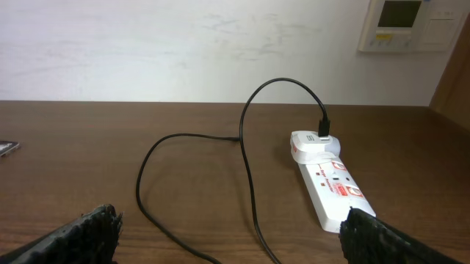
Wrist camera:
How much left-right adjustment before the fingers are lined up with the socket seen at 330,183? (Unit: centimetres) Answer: 13.3 centimetres right.
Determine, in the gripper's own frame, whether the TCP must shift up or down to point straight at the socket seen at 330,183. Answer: Down.
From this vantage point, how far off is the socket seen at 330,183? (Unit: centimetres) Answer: Around 32.8 centimetres.
